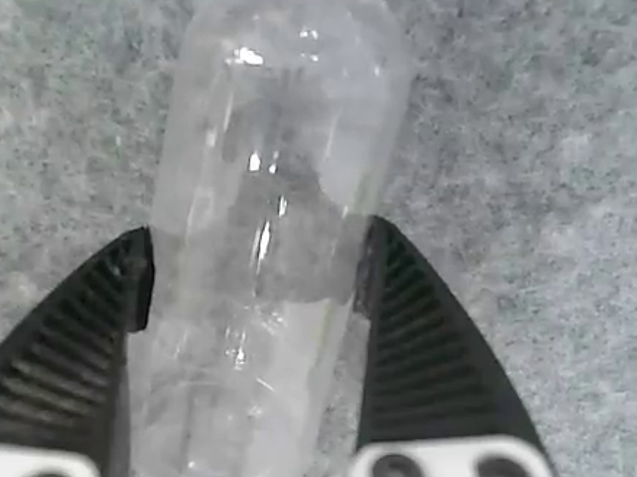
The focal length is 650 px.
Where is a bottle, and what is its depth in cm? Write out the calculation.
Pixel: (294, 76)
Edges: (161, 165), (371, 212)
Span in pixels = √((371 - 161)² + (212 - 165)²) = 215 px
Physical span ≈ 4.6 cm
Depth = focal length × physical span / span in pixels = 650 × 4.6 / 215 = 13.9 cm
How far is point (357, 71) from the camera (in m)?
0.130
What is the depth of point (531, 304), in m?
0.162
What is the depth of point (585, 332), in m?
0.166
